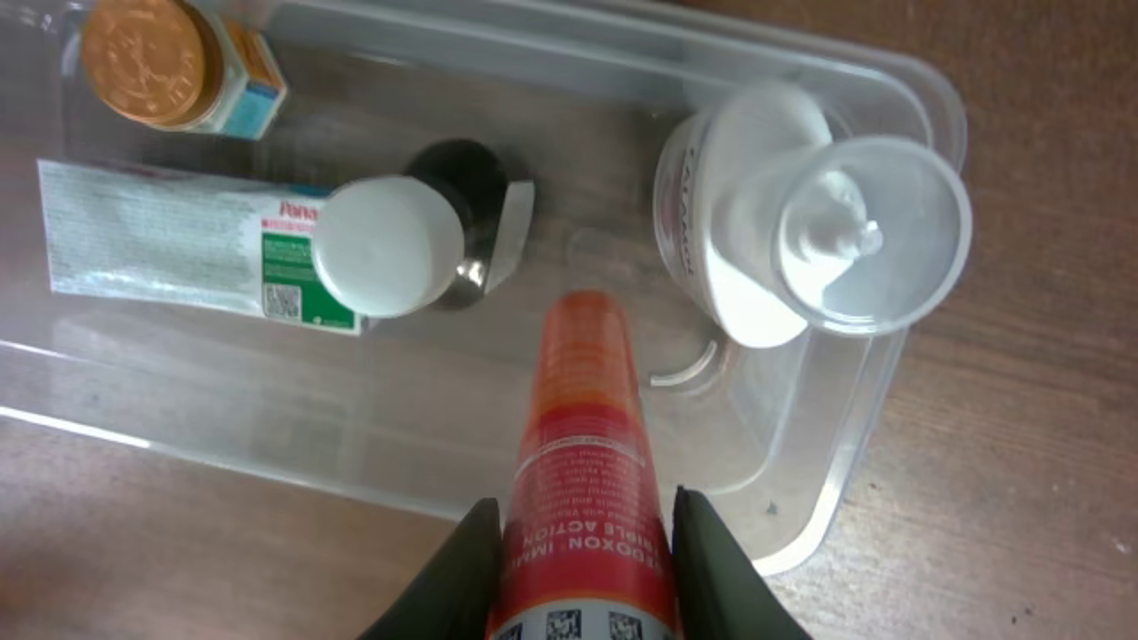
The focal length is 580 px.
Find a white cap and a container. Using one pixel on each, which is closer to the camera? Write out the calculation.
White cap: at (388, 248), depth ≈ 12.4 cm
Container: at (377, 418), depth ≈ 26.4 cm
Depths: 12.4 < 26.4
Closer to the camera: white cap
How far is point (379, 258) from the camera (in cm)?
12.4
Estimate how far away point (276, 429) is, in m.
0.27
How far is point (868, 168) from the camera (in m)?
0.08
